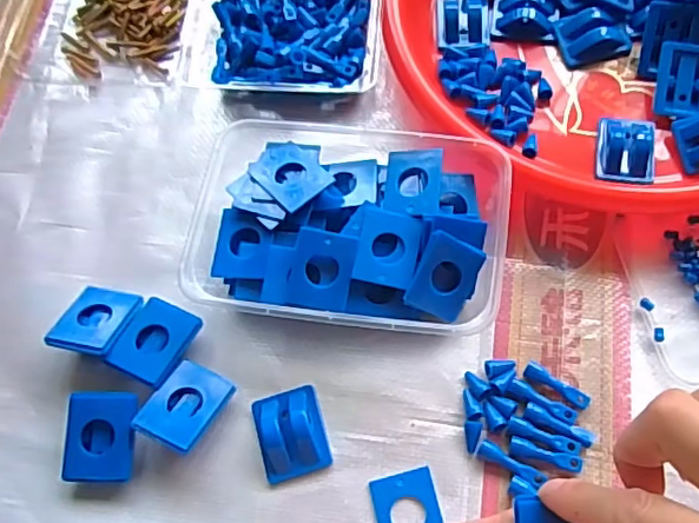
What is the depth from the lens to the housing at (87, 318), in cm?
35.7
